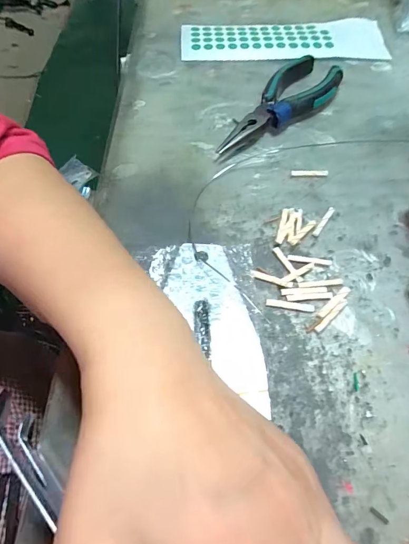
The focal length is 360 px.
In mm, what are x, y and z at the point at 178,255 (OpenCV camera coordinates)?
(-17, -11, 236)

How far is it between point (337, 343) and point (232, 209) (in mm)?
123

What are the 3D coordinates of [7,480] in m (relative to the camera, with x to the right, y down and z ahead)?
(-0.142, 0.151, 0.260)

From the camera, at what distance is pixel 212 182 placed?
286 mm

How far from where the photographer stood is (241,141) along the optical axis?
304mm

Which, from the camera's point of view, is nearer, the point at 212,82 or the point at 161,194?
the point at 161,194

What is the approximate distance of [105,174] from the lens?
289 mm

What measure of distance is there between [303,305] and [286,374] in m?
0.05

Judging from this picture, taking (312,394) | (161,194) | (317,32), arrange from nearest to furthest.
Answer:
1. (312,394)
2. (161,194)
3. (317,32)

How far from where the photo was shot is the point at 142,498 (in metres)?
0.11

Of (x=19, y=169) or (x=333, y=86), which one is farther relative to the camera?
(x=333, y=86)

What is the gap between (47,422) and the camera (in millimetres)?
196

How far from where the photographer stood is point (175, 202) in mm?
277

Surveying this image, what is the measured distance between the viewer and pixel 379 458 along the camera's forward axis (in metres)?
0.19

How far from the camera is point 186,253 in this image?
0.775 feet

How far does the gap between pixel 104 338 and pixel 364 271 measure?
0.608 ft

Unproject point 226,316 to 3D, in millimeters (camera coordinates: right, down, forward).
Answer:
(13, 26, 207)

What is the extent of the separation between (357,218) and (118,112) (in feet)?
0.74

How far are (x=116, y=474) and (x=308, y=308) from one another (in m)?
0.16

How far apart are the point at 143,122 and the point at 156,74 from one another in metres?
0.07

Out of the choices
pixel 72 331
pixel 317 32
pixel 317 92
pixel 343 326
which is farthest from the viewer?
pixel 317 32

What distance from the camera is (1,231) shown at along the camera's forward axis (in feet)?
0.64

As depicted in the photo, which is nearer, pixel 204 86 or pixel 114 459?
pixel 114 459
